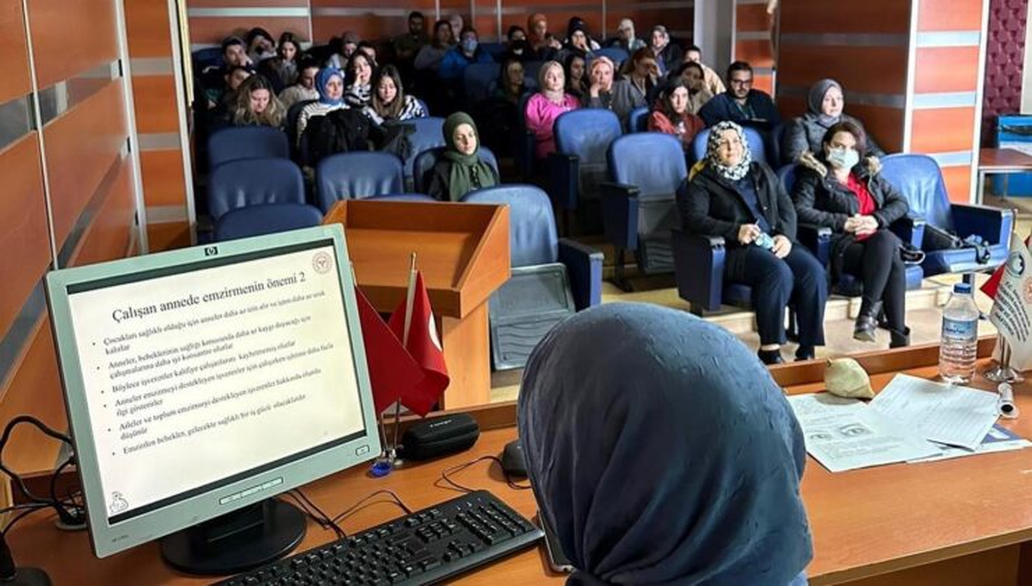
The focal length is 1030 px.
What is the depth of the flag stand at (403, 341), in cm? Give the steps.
Opposite edges: (417, 253), (378, 475)
Physical size ~ 40.0 cm
Size in pixels = sqrt((417 - 378)**2 + (475 - 253)**2) = 225 px
Distance = focal length * physical size / size in pixels = 1030 * 40.0 / 225 = 183.1 cm
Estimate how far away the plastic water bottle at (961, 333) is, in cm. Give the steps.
Opposite edges: (963, 282), (955, 384)
Physical size ~ 20.8 cm
Size in pixels = sqrt((963 - 955)**2 + (384 - 282)**2) = 102 px
Distance = focal length * physical size / size in pixels = 1030 * 20.8 / 102 = 210.0 cm
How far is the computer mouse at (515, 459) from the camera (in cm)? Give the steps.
Opposite edges: (513, 439), (522, 478)
Physical size ~ 6.6 cm
Size in pixels = sqrt((522 - 513)**2 + (478 - 439)**2) = 40 px
Distance = focal length * physical size / size in pixels = 1030 * 6.6 / 40 = 169.9 cm
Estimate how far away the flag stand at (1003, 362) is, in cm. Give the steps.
Opposite edges: (1001, 335), (1001, 383)
Physical size ~ 9.9 cm
Size in pixels = 383 - 335 = 48 px
Distance = focal length * physical size / size in pixels = 1030 * 9.9 / 48 = 212.4 cm
